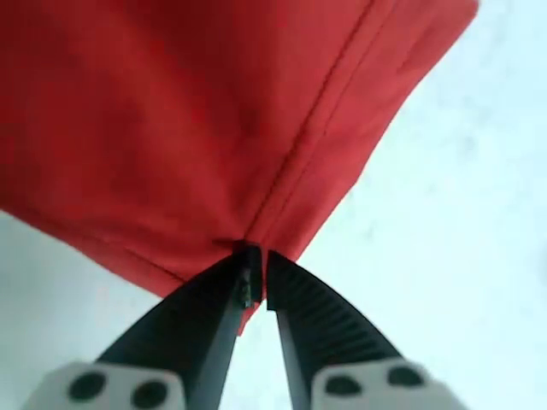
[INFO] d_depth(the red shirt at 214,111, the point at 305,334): 4.9 centimetres
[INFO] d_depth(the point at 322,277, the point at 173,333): 7.8 centimetres
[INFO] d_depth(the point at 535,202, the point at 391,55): 2.5 centimetres
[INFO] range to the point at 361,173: 15.1 centimetres
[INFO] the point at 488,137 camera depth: 14.7 centimetres
